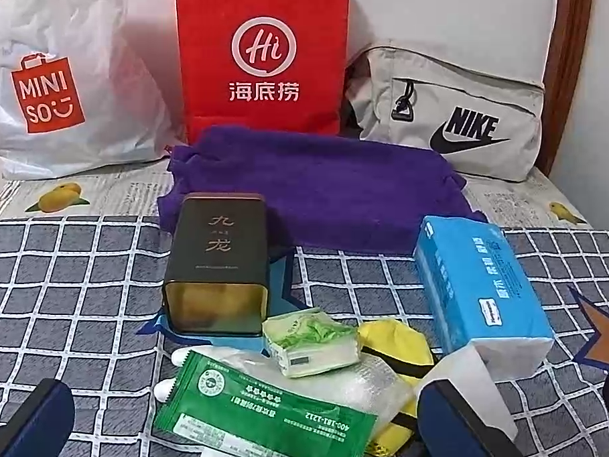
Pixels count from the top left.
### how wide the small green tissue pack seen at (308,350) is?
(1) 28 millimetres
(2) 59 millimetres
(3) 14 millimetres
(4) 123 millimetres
(2)

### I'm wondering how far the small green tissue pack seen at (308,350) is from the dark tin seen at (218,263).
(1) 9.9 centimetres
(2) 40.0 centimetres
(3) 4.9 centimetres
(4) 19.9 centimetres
(1)

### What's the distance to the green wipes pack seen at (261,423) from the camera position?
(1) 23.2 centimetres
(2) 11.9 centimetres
(1)

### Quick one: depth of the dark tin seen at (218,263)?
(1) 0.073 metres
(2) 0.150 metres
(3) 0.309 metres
(3)

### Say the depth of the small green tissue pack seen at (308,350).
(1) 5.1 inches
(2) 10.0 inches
(2)

